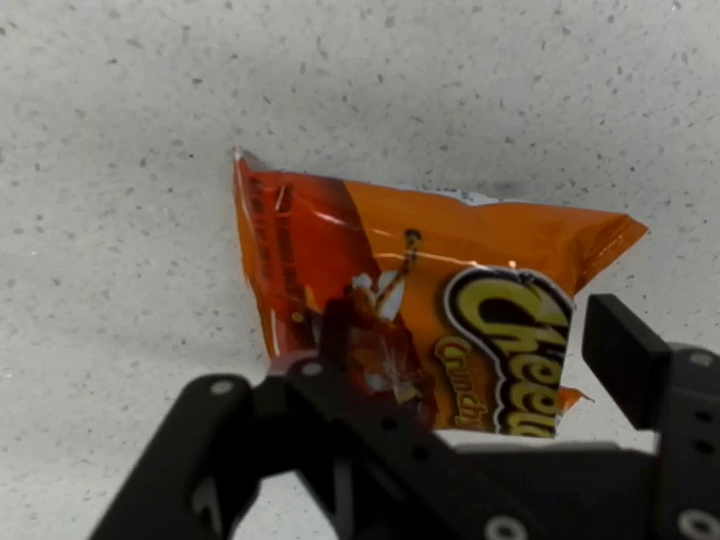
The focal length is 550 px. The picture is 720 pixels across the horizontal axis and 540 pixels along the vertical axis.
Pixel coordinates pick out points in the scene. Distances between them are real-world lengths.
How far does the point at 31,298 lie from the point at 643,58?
0.230 meters

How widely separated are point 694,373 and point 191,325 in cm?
16.9

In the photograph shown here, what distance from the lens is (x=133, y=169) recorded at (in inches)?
7.06

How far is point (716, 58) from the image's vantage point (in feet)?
0.635

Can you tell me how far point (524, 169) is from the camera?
204mm

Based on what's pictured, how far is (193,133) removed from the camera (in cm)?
17.6

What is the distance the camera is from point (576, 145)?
20.2 centimetres

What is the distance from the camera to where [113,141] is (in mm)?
174

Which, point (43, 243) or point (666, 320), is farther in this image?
point (666, 320)

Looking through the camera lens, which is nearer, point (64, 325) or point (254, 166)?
point (254, 166)

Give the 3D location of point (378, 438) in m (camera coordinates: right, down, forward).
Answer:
(0.003, 0.028, 0.090)

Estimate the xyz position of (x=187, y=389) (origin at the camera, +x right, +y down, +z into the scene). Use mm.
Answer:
(-35, 25, 113)

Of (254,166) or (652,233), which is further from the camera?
(652,233)

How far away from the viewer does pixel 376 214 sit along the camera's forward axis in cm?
15.9

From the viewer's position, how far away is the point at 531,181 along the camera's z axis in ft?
0.679

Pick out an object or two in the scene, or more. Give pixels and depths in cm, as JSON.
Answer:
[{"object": "speckled desk", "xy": [71, 224], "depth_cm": 18.6}]

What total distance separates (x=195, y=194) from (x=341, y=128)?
5.4 cm
